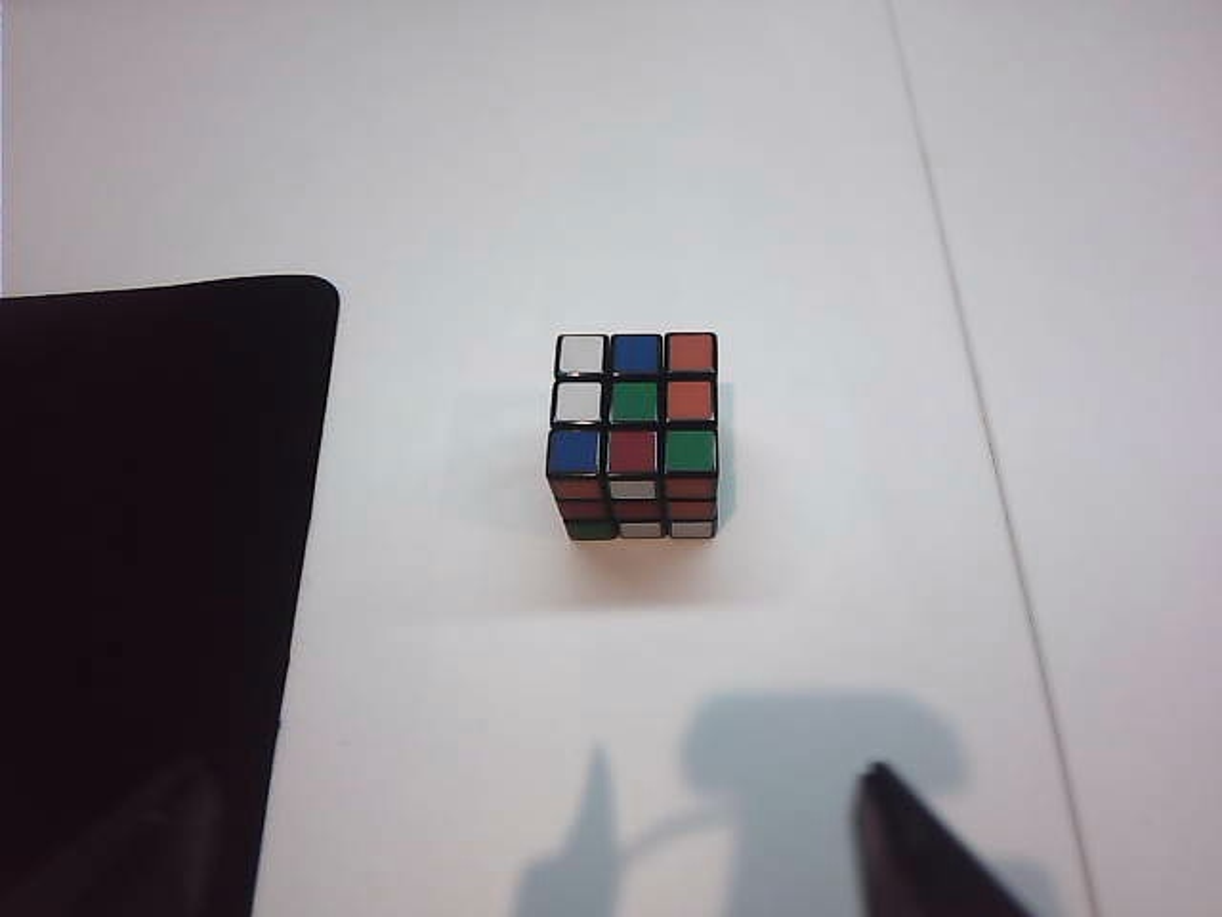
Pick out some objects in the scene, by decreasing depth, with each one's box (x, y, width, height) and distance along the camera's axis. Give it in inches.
- black mat: [0, 277, 338, 640], 14.4 in
- rubik's cube: [546, 332, 172, 209], 11.3 in

